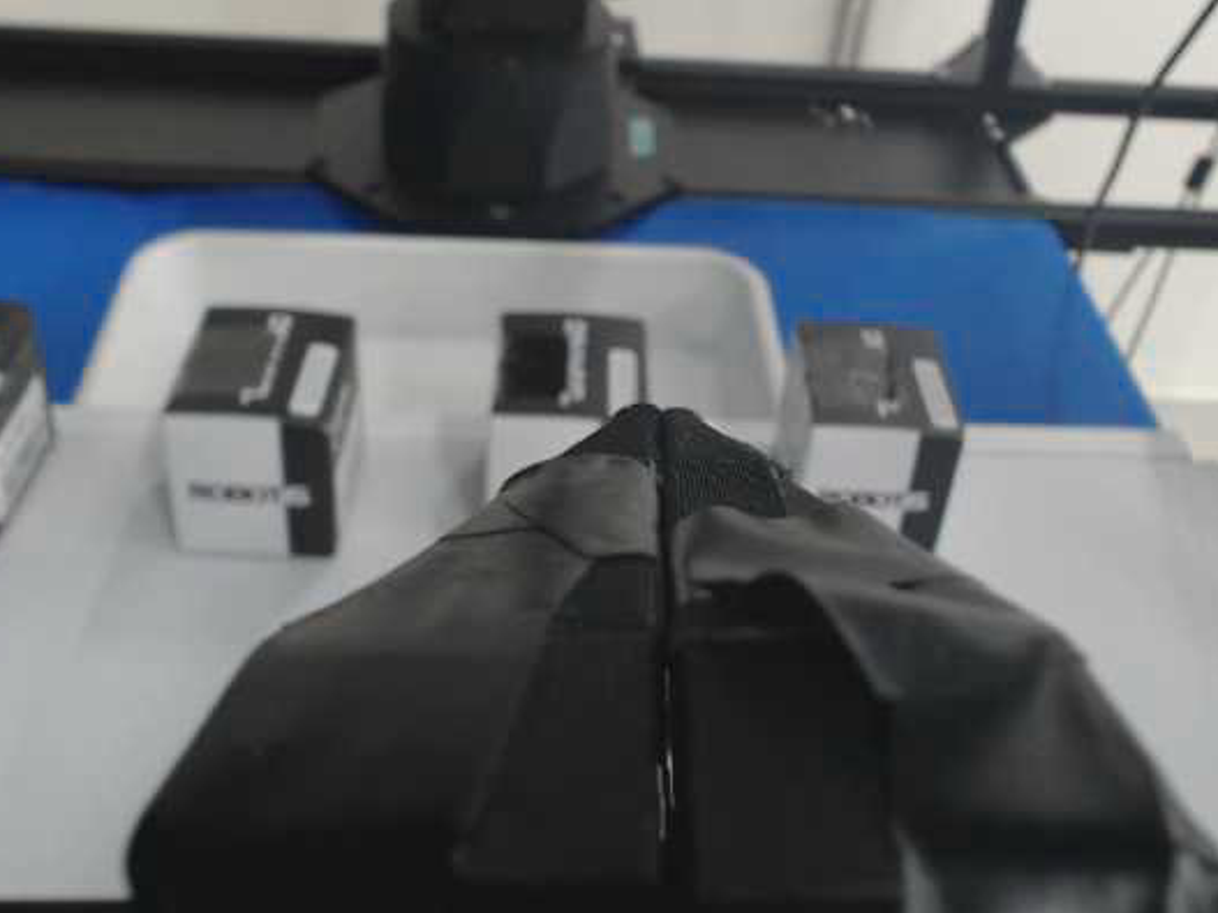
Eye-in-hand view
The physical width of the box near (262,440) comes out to 0.061 m.
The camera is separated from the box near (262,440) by 0.428 m.
